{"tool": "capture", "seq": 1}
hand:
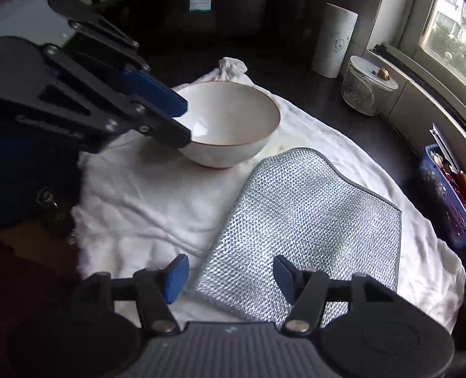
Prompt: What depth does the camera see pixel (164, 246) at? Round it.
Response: 19 cm

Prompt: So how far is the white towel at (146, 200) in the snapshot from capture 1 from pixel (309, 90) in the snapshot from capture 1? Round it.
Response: 35 cm

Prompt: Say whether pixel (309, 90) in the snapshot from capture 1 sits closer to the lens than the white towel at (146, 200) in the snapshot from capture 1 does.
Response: no

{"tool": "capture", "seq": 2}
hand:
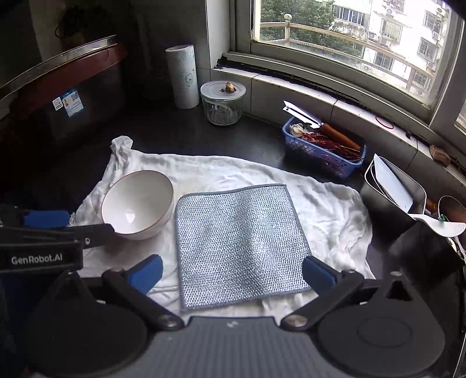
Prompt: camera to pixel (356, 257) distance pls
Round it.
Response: 29 cm

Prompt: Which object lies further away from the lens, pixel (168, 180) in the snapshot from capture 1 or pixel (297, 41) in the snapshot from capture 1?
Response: pixel (297, 41) in the snapshot from capture 1

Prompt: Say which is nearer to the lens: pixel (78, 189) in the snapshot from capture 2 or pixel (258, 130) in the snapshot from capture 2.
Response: pixel (78, 189) in the snapshot from capture 2

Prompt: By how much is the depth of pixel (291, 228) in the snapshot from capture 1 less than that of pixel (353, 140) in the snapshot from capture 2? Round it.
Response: 18 cm

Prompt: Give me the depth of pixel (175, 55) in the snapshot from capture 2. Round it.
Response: 42 cm

